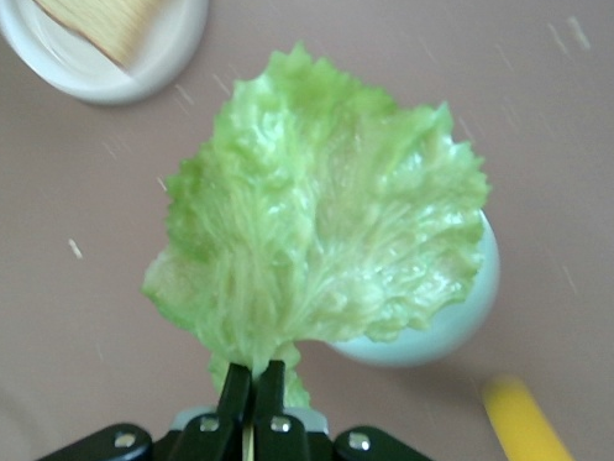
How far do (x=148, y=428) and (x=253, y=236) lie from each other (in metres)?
0.50

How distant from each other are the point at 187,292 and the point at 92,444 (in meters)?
0.05

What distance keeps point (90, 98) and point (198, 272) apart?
1.211ft

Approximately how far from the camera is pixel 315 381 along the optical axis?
520 millimetres

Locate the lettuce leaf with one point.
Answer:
(319,246)

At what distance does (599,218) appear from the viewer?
0.45 meters

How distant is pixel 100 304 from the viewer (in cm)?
52.0

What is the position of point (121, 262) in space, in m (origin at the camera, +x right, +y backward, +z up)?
(-0.199, -0.506, -0.034)

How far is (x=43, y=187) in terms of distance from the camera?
49.2 cm

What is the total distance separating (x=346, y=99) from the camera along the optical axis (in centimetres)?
13.6

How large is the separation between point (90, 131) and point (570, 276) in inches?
19.49

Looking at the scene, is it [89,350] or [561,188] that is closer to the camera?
[561,188]

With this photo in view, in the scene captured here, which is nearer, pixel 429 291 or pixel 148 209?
pixel 429 291

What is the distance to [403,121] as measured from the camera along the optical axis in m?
0.14

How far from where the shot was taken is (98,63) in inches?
17.50

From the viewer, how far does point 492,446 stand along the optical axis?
0.52 metres

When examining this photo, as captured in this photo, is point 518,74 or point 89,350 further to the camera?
point 89,350

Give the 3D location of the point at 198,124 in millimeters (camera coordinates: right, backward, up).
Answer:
(-107, -464, 105)
